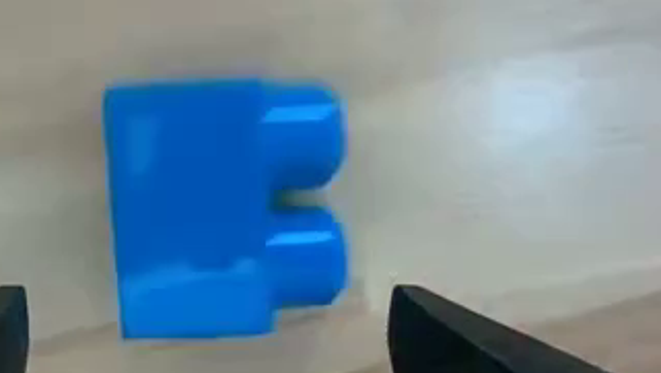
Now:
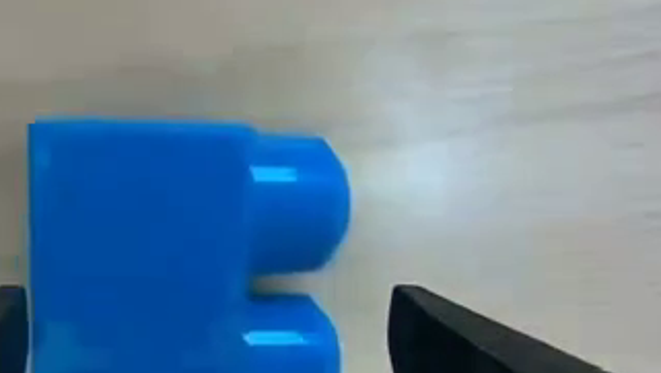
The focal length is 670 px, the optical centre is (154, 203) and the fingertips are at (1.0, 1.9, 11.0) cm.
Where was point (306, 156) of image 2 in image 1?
[307, 100]
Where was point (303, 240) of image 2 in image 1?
[310, 165]
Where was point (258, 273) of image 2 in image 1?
[277, 190]
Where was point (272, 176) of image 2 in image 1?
[283, 117]
